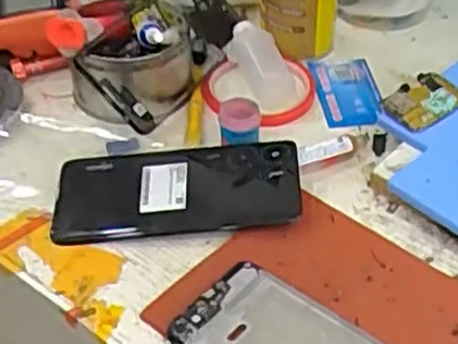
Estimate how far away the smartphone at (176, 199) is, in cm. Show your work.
Edges: (53, 205), (300, 183)
Actual size parallel to the image plane ~ 16.8 cm
Size in pixels = sqrt((300 - 53)**2 + (205 - 183)**2) = 248 px
Focal length ~ 770 px
Distance = focal length * actual size / size in pixels = 770 * 16.8 / 248 = 52.2 cm
